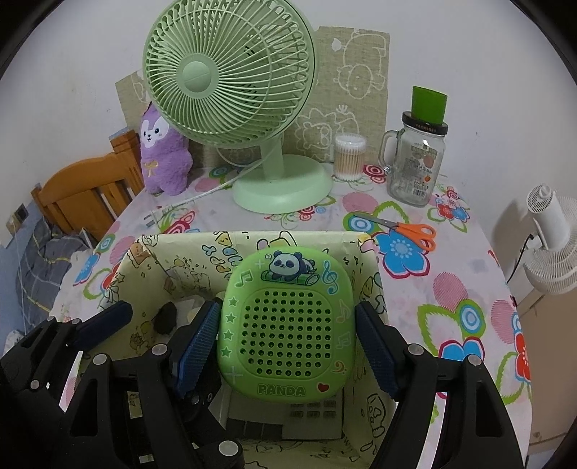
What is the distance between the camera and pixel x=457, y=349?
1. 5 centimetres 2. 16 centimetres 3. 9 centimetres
2.
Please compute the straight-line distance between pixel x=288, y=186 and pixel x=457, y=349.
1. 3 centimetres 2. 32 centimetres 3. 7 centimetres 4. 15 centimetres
2.
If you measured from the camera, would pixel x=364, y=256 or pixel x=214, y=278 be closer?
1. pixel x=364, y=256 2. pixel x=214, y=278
1.
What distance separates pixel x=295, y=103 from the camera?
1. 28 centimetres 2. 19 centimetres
2.
